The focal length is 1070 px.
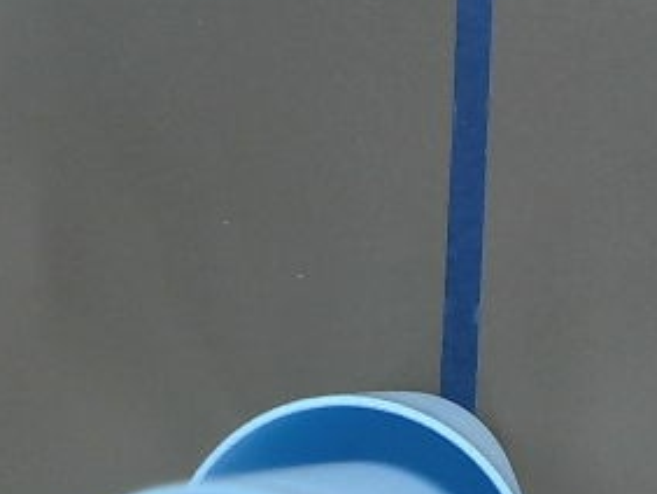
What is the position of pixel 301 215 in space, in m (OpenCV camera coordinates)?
(-0.007, -0.009, 0.304)

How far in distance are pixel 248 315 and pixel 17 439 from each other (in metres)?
0.078

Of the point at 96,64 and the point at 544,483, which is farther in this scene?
the point at 96,64

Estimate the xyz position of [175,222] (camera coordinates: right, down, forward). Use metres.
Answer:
(-0.044, -0.007, 0.313)

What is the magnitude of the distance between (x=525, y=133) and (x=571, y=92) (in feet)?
0.056

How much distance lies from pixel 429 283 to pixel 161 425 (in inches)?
3.41

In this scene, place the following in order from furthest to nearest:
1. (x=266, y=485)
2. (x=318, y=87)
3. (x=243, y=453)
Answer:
(x=318, y=87) → (x=243, y=453) → (x=266, y=485)

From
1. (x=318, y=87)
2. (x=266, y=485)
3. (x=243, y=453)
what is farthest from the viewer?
(x=318, y=87)

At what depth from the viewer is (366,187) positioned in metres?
0.300

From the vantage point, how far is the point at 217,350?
310 millimetres

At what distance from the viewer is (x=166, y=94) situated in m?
0.313

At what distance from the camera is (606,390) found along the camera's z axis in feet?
0.938

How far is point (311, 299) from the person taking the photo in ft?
0.997

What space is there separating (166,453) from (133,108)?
0.099 m

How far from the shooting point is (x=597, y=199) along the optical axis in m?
0.286

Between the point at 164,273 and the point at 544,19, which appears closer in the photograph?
the point at 544,19

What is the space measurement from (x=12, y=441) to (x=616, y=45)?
206mm

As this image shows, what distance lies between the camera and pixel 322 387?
0.303 meters

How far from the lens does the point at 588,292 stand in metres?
0.287

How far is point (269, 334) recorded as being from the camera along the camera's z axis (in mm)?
307

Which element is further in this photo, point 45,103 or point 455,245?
point 45,103

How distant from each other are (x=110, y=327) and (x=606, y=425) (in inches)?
5.58

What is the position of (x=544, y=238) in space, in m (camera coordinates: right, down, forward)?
(0.058, -0.002, 0.289)
